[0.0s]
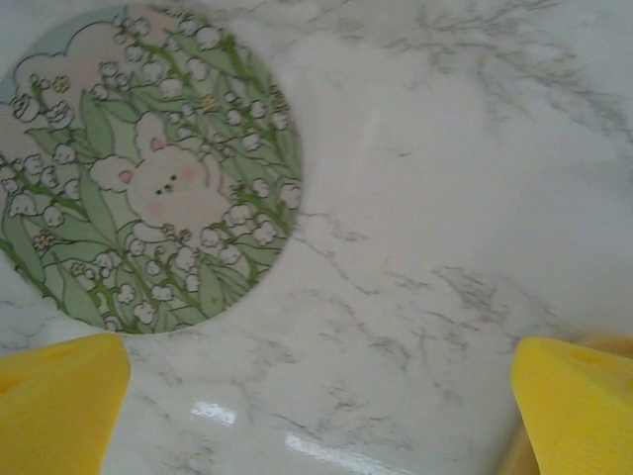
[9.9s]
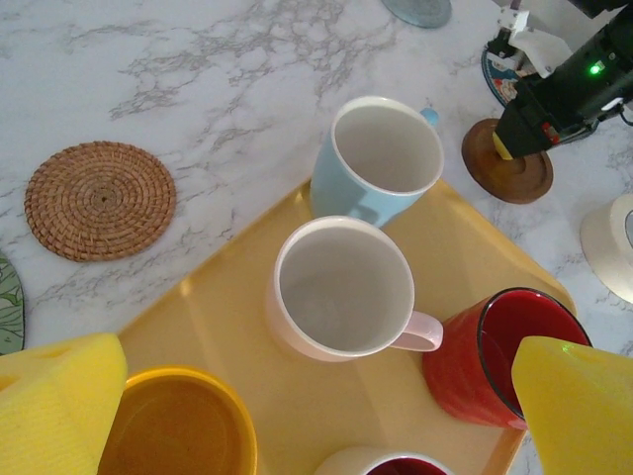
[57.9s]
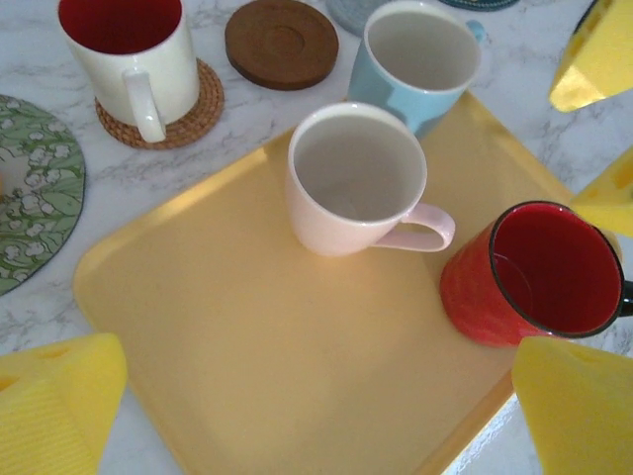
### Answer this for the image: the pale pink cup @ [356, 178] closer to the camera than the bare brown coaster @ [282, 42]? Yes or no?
yes

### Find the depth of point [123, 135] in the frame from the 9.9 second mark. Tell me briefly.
It's about 13 inches away.

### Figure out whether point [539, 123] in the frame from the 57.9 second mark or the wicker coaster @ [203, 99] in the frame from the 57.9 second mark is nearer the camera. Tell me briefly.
I'd say the wicker coaster @ [203, 99] in the frame from the 57.9 second mark.

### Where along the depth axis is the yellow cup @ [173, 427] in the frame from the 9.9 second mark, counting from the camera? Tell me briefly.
Somewhere near 10 inches.

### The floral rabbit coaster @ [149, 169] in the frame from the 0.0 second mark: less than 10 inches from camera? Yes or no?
yes

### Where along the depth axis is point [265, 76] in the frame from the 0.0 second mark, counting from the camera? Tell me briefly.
Roughly 8 inches.

